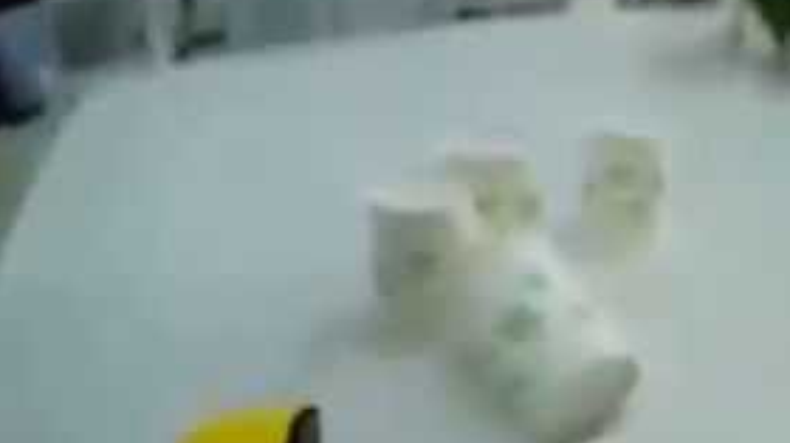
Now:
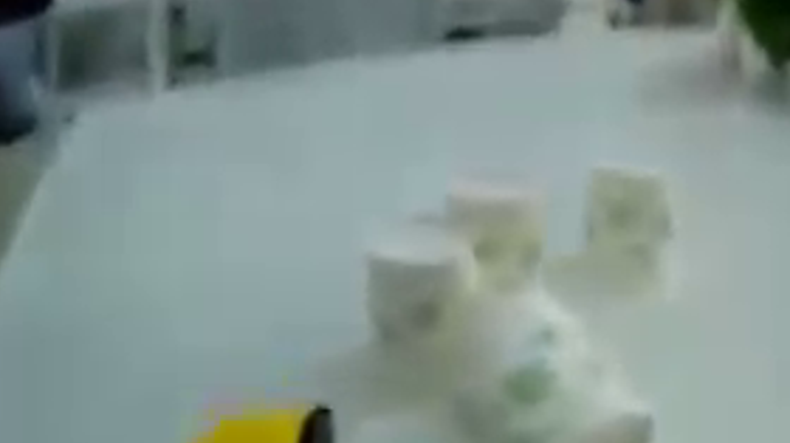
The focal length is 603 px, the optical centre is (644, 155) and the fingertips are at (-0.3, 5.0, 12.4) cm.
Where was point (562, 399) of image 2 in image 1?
[549, 341]
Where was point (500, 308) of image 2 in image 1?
[496, 257]
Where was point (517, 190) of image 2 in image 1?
[516, 147]
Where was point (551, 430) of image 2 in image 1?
[539, 371]
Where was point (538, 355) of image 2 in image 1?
[526, 299]
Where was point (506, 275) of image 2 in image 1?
[504, 225]
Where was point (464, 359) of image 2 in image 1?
[459, 305]
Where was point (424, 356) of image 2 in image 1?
[420, 302]
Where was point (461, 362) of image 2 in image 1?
[456, 308]
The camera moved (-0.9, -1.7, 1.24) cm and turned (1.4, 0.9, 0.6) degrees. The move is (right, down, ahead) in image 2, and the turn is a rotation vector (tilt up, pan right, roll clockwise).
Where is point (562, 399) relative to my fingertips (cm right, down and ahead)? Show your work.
Same point in image 1: (549, 341)
Lens distortion: too large to triangulate
Depth by eye ≈ 23.2 cm
Right of the camera ≈ -3.4 cm
Down from the camera ≈ 10.0 cm
Offset = (right, down, depth) - fingertips = (-3.4, 10.0, 23.2) - (-0.3, 5.0, 12.4) = (-3.1, 5.0, 10.8) cm
Would the fingertips close on that exact spot? no
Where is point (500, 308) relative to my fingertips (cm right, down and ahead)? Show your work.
Same point in image 1: (496, 257)
Lens distortion: too large to triangulate
Depth by eye ≈ 27.0 cm
Right of the camera ≈ -6.7 cm
Down from the camera ≈ 7.2 cm
Offset = (right, down, depth) - fingertips = (-6.7, 7.2, 27.0) - (-0.3, 5.0, 12.4) = (-6.4, 2.2, 14.6) cm
Would the fingertips close on that exact spot? no
